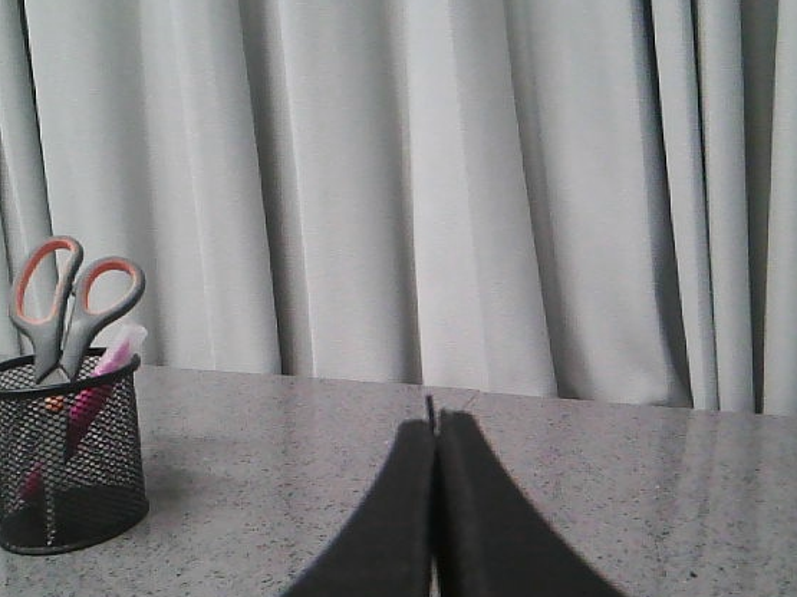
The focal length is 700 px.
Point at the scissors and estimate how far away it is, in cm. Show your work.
Location: (62, 343)
Edges: (20, 270), (97, 333)
Apparent size = √((97 - 20)² + (333 - 270)²) = 99 px
True size ≈ 6.8 cm
Distance from the camera = focal length · true size / apparent size = 700 · 6.8 / 99 = 48.1 cm
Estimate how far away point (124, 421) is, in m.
0.434
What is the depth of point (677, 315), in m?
0.648
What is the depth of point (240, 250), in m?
0.721
